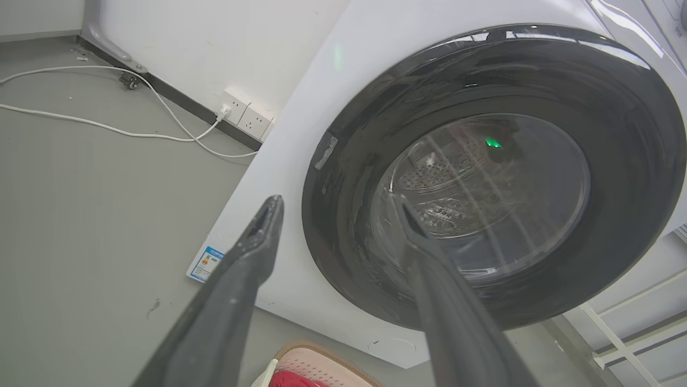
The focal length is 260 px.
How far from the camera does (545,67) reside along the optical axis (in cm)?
26.5

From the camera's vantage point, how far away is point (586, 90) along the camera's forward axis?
0.899 feet

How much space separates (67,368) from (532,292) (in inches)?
29.63

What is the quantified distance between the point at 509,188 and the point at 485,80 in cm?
22.0

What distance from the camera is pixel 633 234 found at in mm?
350

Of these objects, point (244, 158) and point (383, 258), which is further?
point (244, 158)

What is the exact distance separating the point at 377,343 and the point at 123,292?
1.818 feet

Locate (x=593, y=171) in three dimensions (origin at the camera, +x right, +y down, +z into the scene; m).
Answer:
(0.325, -0.018, 0.329)

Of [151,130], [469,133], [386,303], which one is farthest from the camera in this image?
[151,130]

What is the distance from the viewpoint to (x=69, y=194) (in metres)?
0.544

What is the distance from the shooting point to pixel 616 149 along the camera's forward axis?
306 mm

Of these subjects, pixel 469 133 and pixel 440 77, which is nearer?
pixel 440 77

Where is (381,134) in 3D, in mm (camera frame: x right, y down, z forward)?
(46, -60, 313)

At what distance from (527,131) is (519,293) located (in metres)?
0.287

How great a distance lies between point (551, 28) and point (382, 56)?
0.554ft

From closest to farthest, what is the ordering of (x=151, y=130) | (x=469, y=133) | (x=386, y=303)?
(x=469, y=133) < (x=386, y=303) < (x=151, y=130)

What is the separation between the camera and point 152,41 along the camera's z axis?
2.892 feet

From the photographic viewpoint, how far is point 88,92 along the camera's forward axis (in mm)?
776

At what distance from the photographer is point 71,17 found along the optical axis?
0.757 m

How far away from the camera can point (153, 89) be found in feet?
3.133

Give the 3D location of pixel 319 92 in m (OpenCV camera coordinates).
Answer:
(-0.028, -0.110, 0.311)

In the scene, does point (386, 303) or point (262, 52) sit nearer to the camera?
point (386, 303)

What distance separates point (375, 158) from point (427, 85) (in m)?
0.104
